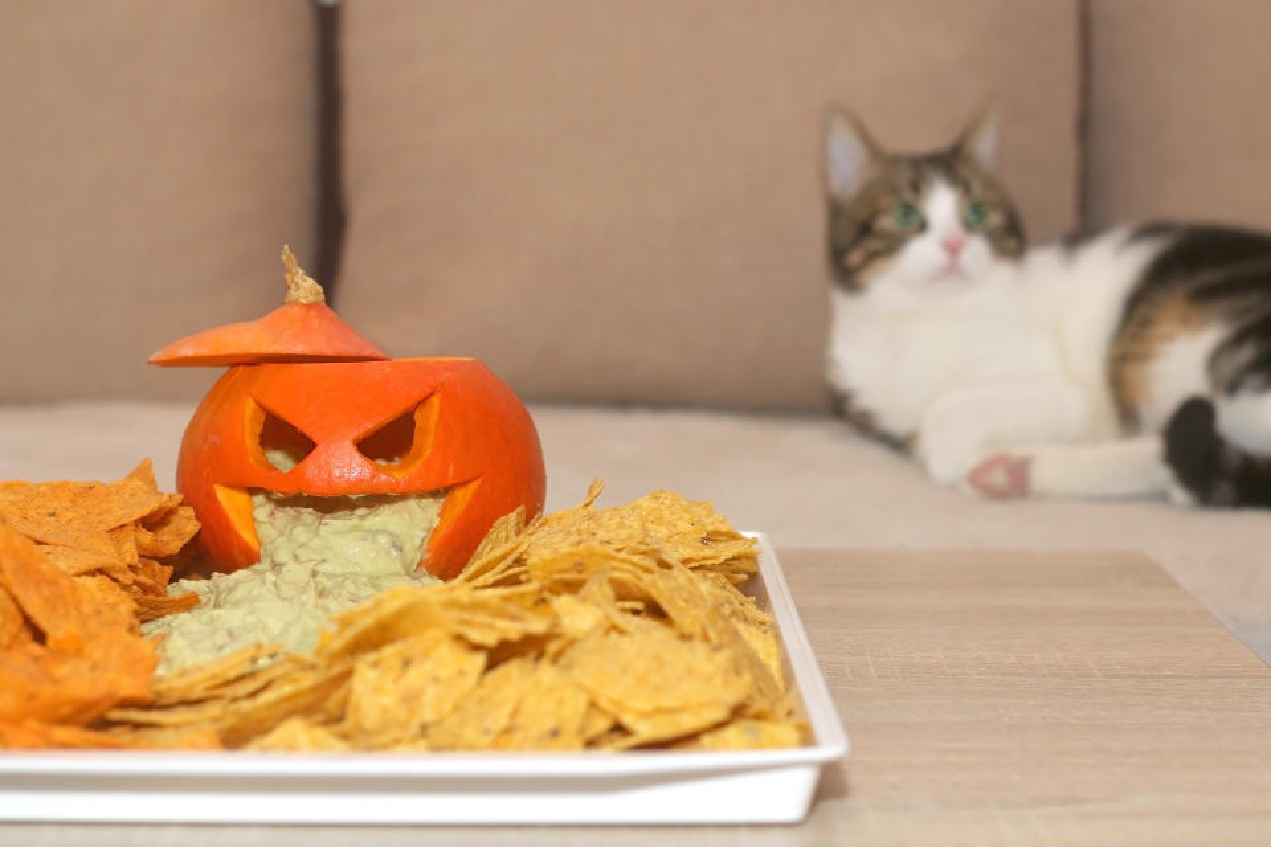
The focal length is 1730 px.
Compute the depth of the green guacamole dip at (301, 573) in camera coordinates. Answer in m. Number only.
0.579
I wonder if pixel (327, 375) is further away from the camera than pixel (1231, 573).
No.
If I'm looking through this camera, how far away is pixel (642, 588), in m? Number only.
0.560
